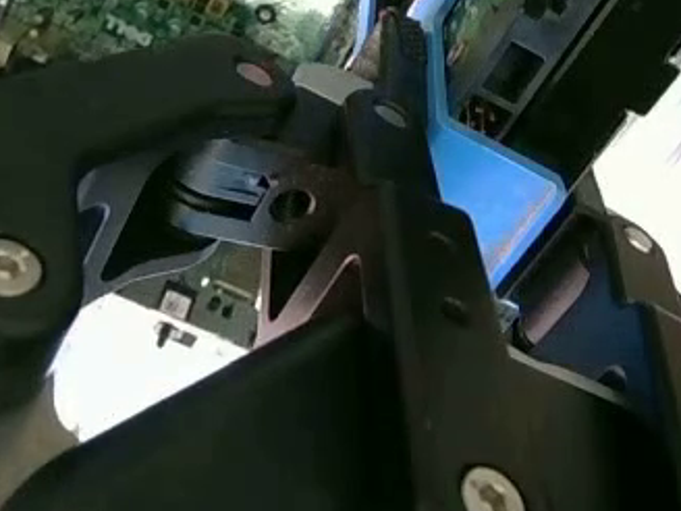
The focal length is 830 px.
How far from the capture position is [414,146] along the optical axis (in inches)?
4.45

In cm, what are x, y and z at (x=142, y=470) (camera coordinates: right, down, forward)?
(-1.5, 1.6, 6.6)

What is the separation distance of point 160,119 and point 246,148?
0.043 feet

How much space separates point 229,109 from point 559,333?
0.199ft

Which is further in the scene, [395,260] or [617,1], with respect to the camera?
[617,1]

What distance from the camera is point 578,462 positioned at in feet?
0.28

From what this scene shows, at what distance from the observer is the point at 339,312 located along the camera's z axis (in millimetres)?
90

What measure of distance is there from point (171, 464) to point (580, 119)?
9.6cm

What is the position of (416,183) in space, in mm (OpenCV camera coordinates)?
(10, -9, 106)

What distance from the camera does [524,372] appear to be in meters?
0.09

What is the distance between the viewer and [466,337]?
0.270ft

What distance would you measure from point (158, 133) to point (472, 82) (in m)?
0.06

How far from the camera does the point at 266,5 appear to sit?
0.43 m

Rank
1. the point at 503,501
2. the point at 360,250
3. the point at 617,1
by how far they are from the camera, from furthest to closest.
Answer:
the point at 617,1 > the point at 360,250 > the point at 503,501

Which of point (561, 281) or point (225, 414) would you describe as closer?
point (225, 414)

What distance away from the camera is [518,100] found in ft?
0.45

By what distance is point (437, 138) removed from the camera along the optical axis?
12.8cm

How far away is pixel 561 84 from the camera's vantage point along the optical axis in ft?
0.44

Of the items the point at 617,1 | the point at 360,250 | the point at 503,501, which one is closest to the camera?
the point at 503,501

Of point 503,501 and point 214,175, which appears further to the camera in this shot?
point 214,175

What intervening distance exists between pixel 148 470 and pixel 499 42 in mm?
94

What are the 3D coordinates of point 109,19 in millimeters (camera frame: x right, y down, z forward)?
(-125, -128, 444)
